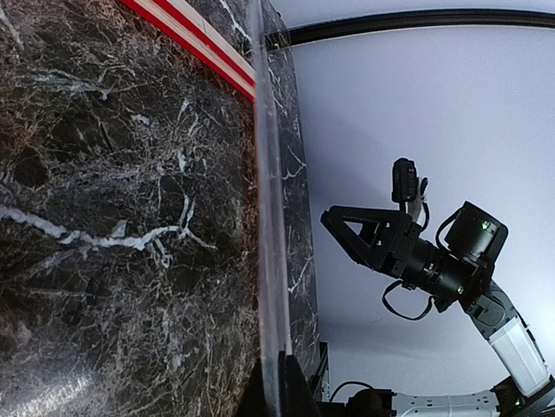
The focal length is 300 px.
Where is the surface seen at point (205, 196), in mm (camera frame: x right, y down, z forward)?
(-51, -10, 228)

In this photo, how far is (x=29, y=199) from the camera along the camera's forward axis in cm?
9.5

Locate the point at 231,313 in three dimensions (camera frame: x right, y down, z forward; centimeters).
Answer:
(-3.4, 9.2, 25.2)

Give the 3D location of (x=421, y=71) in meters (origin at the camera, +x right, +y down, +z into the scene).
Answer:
(0.330, -0.300, 0.545)

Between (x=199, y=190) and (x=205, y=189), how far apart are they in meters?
0.010

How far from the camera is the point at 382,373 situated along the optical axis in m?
0.607

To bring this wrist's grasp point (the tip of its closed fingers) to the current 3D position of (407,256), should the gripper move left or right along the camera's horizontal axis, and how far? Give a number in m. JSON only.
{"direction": "right", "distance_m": 0.145}

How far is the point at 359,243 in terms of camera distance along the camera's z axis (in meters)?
0.306

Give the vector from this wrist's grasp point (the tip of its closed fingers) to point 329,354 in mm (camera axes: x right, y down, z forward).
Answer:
(141, 291, 554)

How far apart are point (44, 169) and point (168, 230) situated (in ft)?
0.304

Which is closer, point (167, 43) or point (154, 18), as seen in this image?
point (154, 18)

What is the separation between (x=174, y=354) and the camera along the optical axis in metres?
0.173

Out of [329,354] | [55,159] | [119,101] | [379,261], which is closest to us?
[55,159]

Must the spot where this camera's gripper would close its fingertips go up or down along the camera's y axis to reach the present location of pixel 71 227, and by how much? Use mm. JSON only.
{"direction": "up", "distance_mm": 46}

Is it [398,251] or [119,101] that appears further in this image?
[398,251]

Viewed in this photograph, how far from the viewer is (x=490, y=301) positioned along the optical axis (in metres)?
0.284

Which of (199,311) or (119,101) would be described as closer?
(119,101)

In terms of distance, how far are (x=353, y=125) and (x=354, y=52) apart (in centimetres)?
17.6

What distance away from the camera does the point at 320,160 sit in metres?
0.633

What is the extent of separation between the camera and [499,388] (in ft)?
1.109

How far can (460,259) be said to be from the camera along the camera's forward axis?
312mm

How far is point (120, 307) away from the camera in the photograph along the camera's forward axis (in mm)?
138

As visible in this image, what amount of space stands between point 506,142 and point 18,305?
75.3 centimetres

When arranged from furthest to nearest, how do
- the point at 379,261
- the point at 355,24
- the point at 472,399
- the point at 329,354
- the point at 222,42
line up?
the point at 329,354 → the point at 355,24 → the point at 472,399 → the point at 379,261 → the point at 222,42

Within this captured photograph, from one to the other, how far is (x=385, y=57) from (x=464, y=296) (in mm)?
518

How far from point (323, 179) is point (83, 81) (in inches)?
21.74

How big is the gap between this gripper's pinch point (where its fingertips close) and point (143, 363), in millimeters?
99
